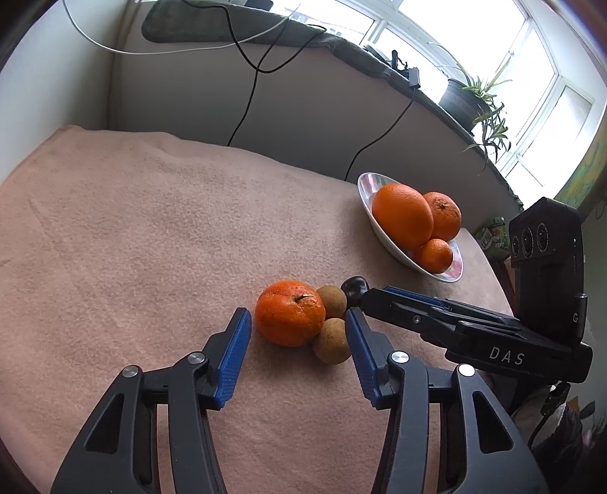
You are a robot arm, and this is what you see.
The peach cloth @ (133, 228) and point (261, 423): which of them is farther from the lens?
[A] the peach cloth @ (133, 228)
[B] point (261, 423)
[A]
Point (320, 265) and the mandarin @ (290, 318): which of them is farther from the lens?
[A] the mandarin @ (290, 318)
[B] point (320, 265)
[B]
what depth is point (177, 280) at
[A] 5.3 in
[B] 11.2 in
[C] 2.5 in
[A]
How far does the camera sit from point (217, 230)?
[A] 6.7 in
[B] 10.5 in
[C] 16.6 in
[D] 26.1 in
[A]
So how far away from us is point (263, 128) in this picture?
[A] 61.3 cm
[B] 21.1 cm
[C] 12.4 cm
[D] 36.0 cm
[D]
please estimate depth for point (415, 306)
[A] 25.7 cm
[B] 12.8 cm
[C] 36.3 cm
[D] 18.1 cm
[B]
